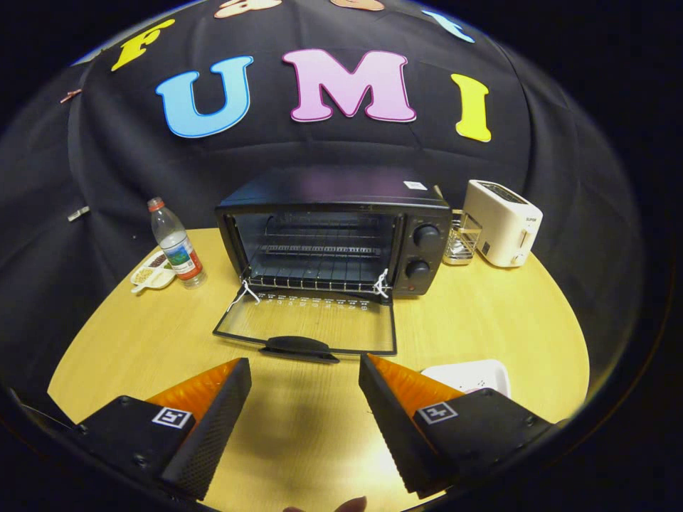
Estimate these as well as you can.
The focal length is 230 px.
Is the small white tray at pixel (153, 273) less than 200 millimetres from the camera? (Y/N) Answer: N.
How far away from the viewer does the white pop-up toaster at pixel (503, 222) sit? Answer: ~402 millimetres.
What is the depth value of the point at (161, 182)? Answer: ~564 millimetres.
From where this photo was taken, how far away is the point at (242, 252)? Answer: ~349 millimetres.
